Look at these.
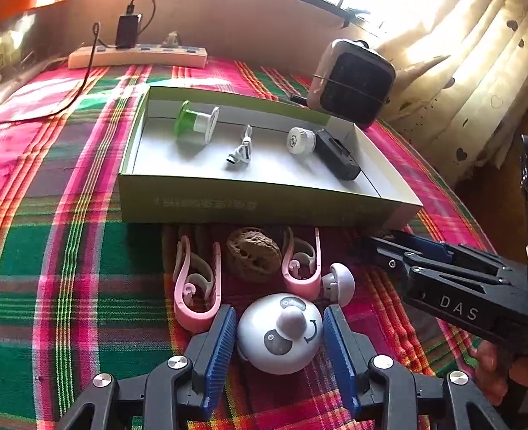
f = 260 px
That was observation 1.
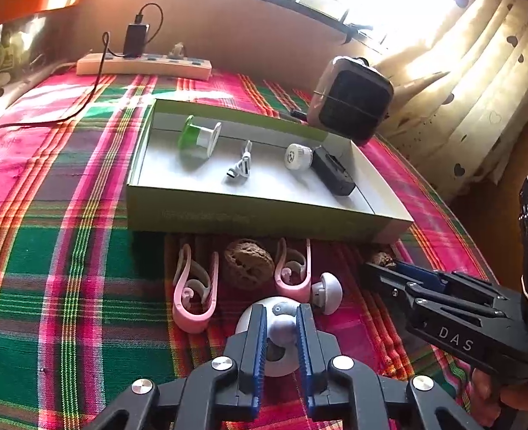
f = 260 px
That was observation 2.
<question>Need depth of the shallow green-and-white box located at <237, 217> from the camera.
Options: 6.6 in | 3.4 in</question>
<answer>6.6 in</answer>
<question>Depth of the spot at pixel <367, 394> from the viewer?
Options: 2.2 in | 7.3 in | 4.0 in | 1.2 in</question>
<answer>2.2 in</answer>
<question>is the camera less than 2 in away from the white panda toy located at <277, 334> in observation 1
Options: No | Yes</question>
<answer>No</answer>
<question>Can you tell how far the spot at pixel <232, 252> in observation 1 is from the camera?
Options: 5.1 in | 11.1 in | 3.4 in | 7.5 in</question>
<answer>5.1 in</answer>
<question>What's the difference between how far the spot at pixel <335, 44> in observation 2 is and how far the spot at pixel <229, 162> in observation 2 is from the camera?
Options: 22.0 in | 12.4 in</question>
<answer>12.4 in</answer>
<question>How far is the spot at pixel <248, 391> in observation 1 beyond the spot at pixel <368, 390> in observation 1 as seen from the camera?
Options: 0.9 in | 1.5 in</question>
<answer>1.5 in</answer>
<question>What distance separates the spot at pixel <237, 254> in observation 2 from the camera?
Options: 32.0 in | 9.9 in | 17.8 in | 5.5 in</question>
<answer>5.5 in</answer>
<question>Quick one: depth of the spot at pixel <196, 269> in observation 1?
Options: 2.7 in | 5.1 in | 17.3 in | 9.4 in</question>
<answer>5.1 in</answer>
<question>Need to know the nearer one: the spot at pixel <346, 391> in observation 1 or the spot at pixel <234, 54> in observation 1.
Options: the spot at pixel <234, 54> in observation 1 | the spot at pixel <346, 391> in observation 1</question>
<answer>the spot at pixel <346, 391> in observation 1</answer>
